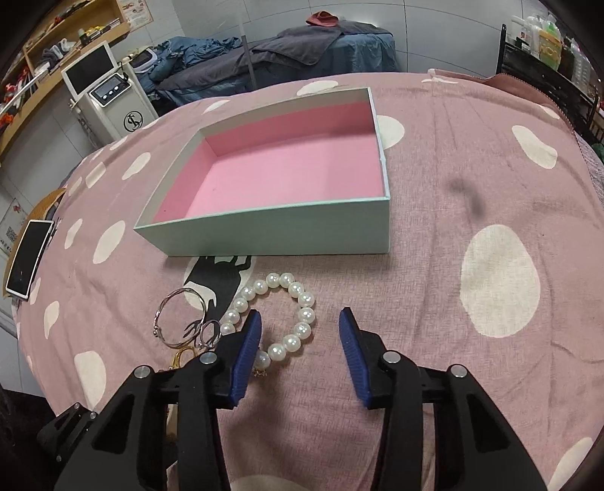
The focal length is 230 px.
Operator: Which is the more faraway one, the surface at (463, 360) or the surface at (370, 245)? Format: JSON
Robot: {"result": "surface at (370, 245)"}
Operator: Camera-to-surface at (139, 285) range? Answer in inches. Format: JSON
Robot: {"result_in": 7.2}
Operator: How far away does the surface at (321, 198) sit from the point where this was shot? Answer in inches. Format: JSON
Robot: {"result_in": 6.9}
Operator: Quick one: depth of the surface at (287, 158)? Answer in inches. Format: JSON
Robot: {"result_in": 8.5}
Operator: What is the depth separation between the surface at (184, 186) and the surface at (189, 133), the farther of the two? Answer in inches. Format: JSON
Robot: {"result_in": 4.1}
Operator: Distance from the surface at (184, 186) to the surface at (370, 245)? Answer in inches. Format: JSON
Robot: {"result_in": 7.8}
Operator: Checking: how far is the surface at (321, 198) from the surface at (139, 285)? Answer in inches. Format: JSON
Robot: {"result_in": 7.4}
